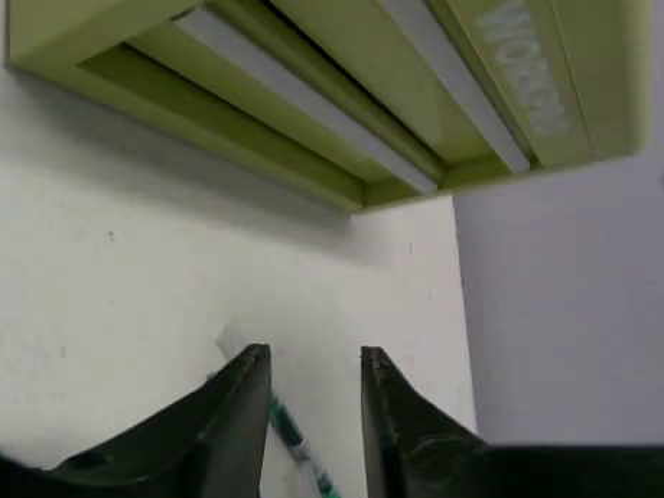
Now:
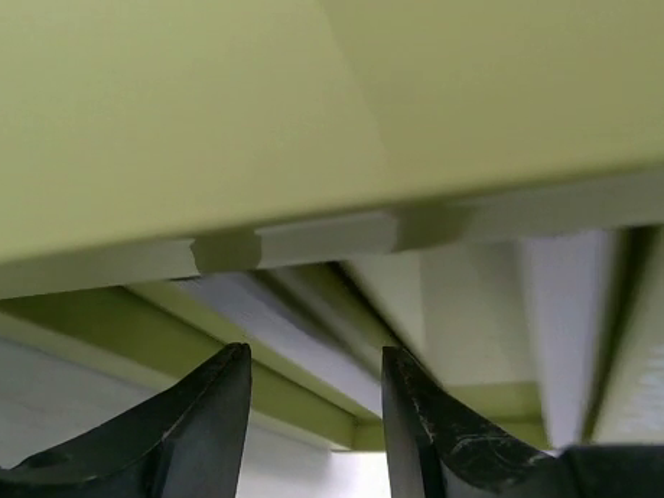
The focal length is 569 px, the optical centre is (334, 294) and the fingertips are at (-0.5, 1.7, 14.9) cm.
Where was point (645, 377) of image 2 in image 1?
[498, 55]
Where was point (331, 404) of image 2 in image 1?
[339, 168]
